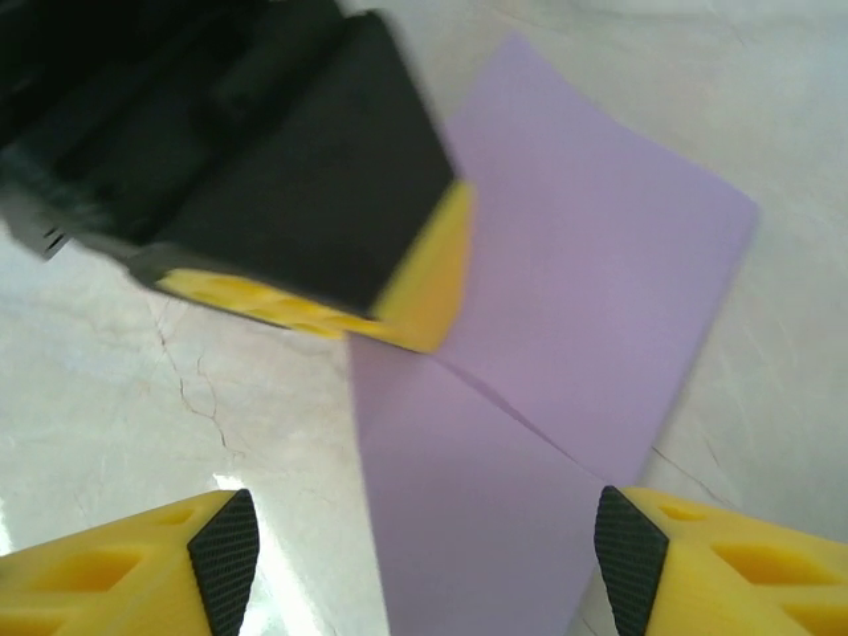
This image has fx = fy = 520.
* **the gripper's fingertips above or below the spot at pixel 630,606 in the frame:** above
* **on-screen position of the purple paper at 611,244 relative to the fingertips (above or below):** above
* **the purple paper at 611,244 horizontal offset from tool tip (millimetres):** 62 right
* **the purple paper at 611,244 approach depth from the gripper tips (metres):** 0.098
